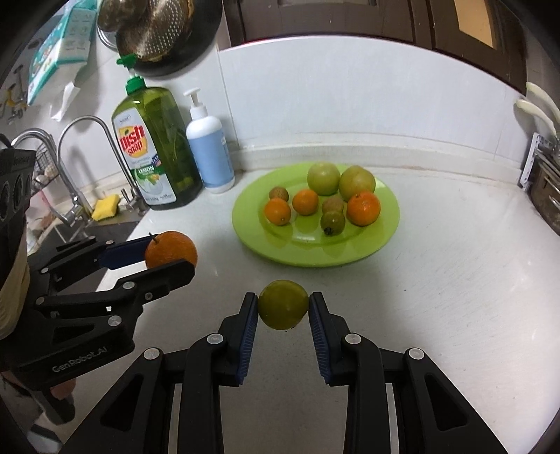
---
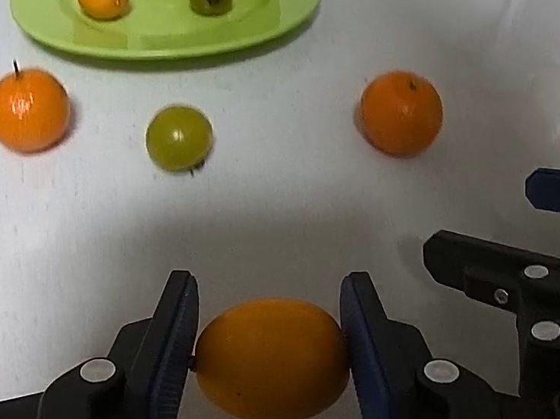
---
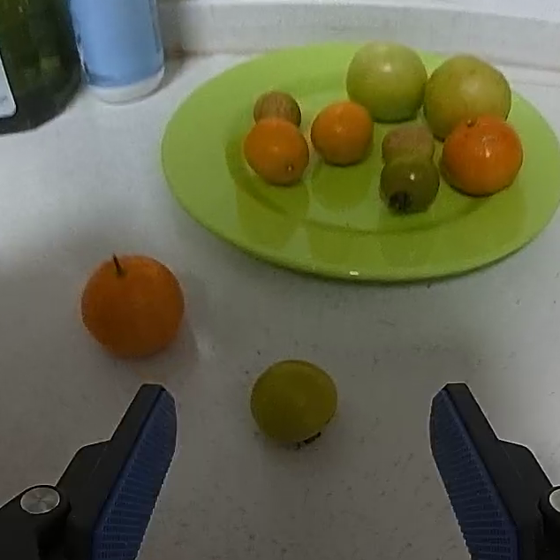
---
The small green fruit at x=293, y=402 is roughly 3.0 centimetres across.
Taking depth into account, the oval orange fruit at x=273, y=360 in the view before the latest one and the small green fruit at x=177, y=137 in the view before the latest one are 11.8 centimetres apart.
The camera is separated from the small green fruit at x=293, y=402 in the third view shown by 17.5 centimetres.
